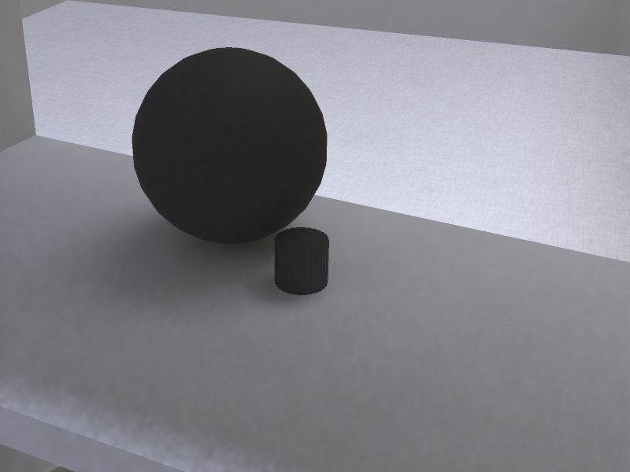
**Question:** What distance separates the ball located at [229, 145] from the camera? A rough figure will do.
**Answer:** I'd estimate 297mm.

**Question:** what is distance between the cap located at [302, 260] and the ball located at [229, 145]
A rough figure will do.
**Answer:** Around 42mm, point to point.

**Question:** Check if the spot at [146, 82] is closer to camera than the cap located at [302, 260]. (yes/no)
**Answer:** no

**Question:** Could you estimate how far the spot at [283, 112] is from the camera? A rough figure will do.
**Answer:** The depth is 304mm.

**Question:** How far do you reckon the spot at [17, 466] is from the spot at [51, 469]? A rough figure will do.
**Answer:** It's about 38mm.

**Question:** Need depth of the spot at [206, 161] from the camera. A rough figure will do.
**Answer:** Maybe 298mm.

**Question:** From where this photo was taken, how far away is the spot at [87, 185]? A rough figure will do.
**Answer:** Maybe 381mm.

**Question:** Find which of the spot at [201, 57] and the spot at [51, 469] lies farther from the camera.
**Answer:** Farther: the spot at [51, 469]

